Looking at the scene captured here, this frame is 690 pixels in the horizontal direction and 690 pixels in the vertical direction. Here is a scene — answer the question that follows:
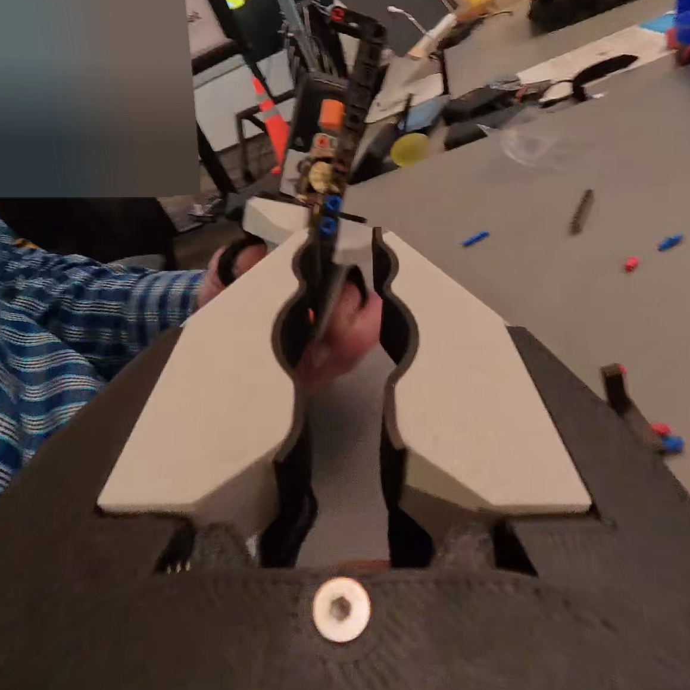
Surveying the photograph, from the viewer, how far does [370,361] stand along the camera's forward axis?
35.0 centimetres

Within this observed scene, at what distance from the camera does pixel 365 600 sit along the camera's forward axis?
56 millimetres

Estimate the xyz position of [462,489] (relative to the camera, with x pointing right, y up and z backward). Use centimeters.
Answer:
(1.6, -1.9, -6.9)

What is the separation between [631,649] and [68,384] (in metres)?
0.280

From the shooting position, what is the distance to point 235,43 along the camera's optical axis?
0.611 m

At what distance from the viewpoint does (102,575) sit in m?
0.060

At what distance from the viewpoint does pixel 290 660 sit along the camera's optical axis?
5.1 cm

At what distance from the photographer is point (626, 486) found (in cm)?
6.9

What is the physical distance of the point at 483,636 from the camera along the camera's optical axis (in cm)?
5.2

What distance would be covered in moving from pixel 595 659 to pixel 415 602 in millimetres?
17

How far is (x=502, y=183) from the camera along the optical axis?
1.545 feet

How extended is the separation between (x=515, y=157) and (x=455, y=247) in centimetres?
14.2

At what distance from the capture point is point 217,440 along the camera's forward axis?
74 mm

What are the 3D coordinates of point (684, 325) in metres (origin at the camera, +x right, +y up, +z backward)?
(0.184, 0.013, -0.260)

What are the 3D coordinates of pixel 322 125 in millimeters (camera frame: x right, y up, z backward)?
(-8, 81, -165)
